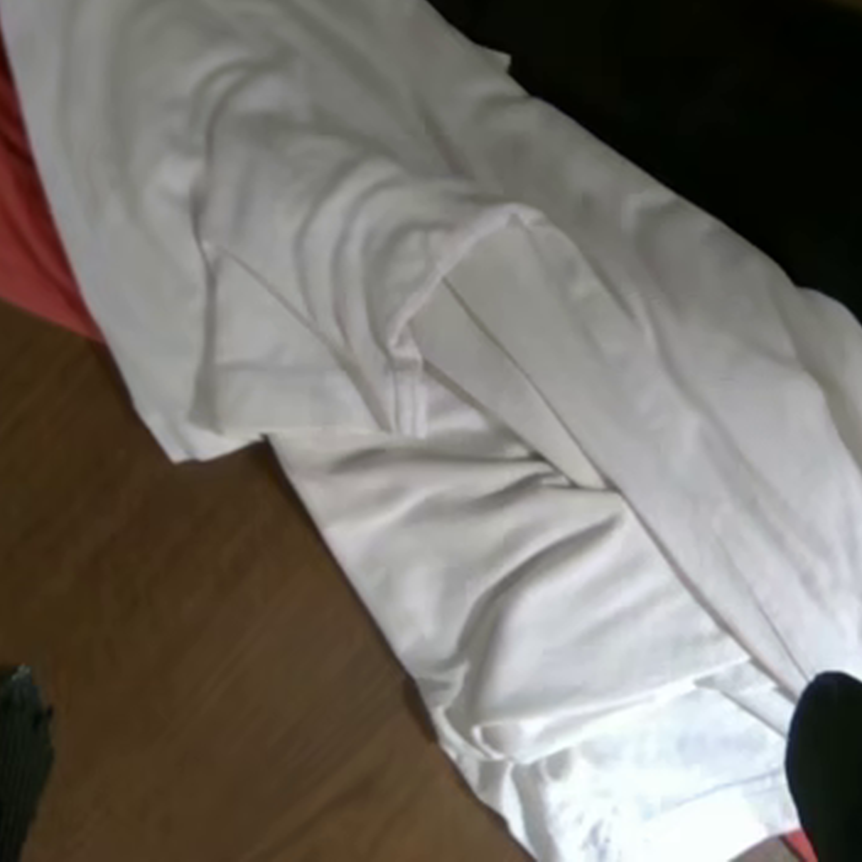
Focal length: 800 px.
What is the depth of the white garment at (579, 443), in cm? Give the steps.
Actual size ≈ 19.9 cm
Opposite edges: (407, 666), (738, 239)
Apparent size = √((738 − 407)² + (666 − 239)²) = 540 px
Depth = focal length × actual size / apparent size = 800 × 19.9 / 540 = 29.5 cm
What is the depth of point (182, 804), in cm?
28.8
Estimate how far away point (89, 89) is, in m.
0.281
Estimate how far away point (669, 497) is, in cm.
27.9
